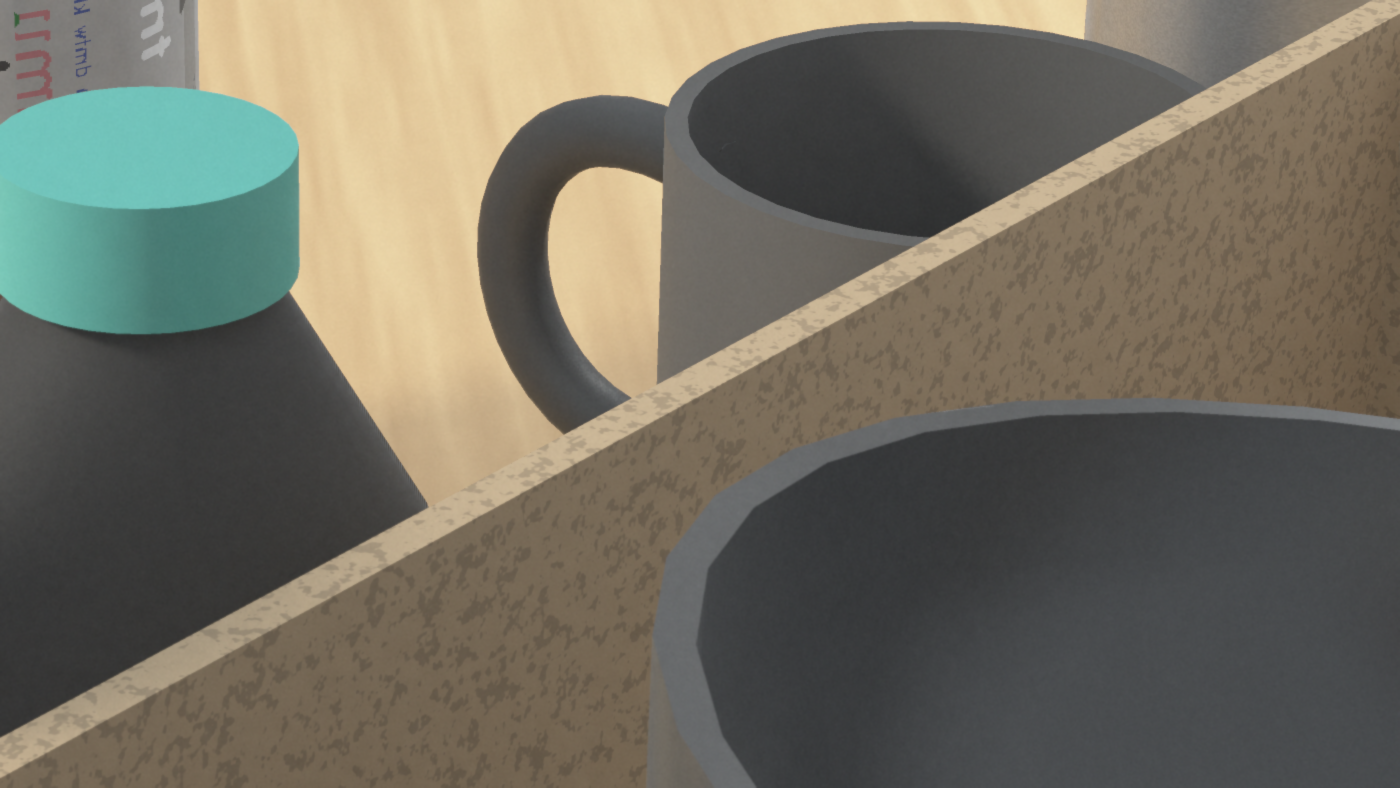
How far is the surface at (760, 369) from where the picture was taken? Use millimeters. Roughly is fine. About 461 mm.
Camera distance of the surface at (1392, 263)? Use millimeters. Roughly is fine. About 566 mm.
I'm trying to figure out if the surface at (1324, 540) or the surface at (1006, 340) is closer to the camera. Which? The surface at (1324, 540).
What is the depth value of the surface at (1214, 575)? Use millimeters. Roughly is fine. About 398 mm.
